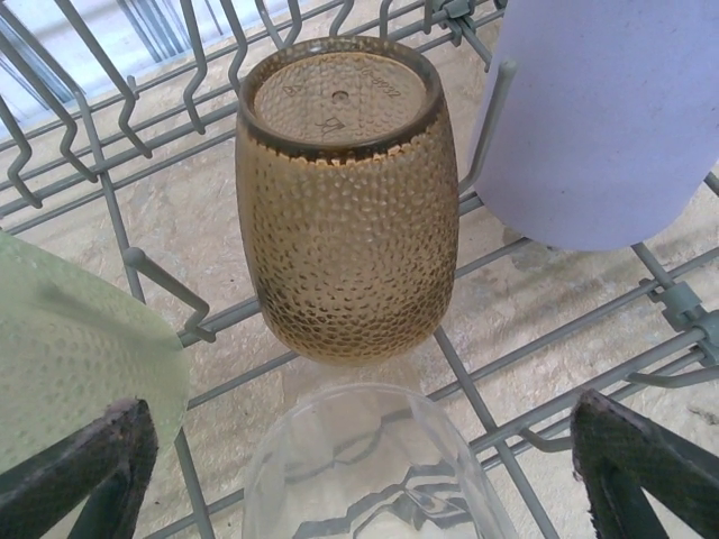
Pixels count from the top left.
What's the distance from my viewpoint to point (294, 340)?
0.141 m
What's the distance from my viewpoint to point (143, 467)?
0.091 m
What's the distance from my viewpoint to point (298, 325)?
0.133 m
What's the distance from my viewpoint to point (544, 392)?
0.193 m
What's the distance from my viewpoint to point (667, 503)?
0.066 m
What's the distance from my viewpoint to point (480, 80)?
0.257 m
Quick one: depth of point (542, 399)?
0.192 m
